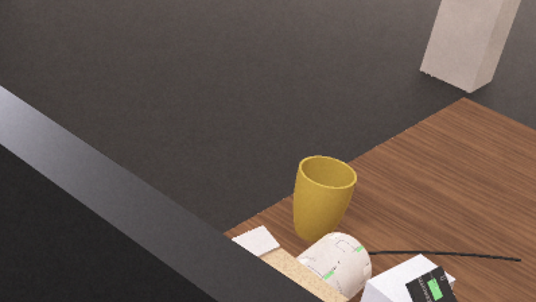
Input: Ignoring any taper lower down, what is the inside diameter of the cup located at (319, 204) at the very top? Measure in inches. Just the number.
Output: 3
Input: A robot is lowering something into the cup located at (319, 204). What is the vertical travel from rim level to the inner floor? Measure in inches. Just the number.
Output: 4
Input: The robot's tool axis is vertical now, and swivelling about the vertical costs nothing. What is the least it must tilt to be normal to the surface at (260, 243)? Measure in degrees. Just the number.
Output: 17
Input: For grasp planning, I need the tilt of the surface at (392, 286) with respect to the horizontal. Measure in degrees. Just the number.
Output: 0
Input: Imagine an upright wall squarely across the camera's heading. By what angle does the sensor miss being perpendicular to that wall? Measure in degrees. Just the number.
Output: 60
